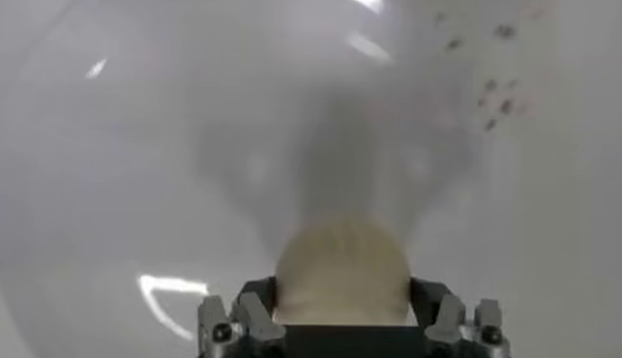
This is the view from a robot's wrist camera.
Distance of the plate @ [109, 184] relative to pixel [245, 55] (inches)? 4.9 inches
depth from camera for pixel [245, 55]
I need it in inches. 11.0 inches
Find out if the plate @ [109, 184] is farther than 27 inches from the camera
Reply YES or NO. NO
Need depth of pixel [580, 229] from the camera. I need it in inches. 11.9 inches
